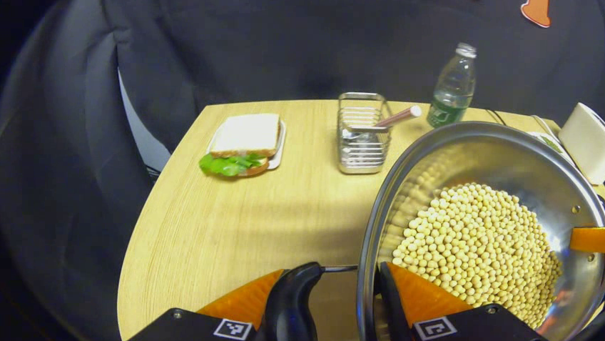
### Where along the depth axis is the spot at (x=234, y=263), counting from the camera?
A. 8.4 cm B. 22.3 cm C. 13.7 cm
B

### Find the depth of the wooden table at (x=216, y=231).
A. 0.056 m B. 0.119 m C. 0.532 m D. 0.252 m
D

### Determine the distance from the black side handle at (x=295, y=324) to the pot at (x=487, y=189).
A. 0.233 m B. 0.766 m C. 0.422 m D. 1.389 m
A

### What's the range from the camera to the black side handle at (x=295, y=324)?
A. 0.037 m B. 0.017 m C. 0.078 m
C

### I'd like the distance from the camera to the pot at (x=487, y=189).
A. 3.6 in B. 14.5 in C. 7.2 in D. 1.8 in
C

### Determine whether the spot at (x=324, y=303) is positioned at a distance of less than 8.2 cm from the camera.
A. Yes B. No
B

